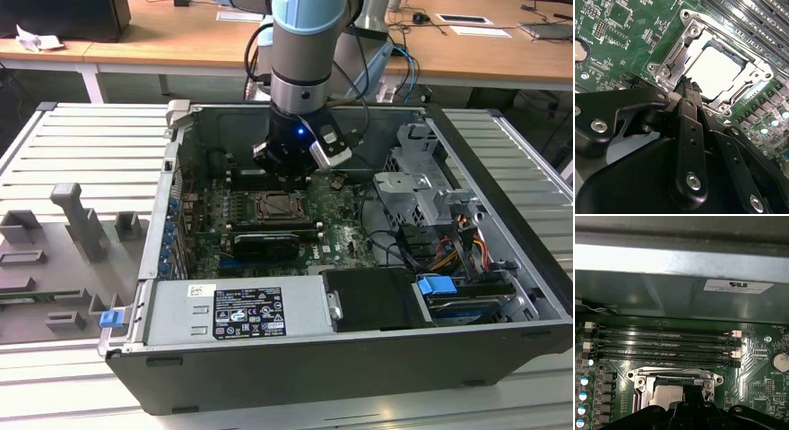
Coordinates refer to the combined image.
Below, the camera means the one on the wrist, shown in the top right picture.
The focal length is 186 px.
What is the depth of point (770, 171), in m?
0.091
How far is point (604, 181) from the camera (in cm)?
5.6
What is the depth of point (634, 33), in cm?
15.9
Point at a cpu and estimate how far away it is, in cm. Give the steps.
Position in the image: (715, 71)
Endpoints: (701, 89), (727, 56)
Size in pixels = sqrt((727 - 701)^2 + (89 - 56)^2) = 42 px
Real size: about 3.8 cm
Depth = focal length * real size / size in pixels = 186 * 3.8 / 42 = 16.8 cm
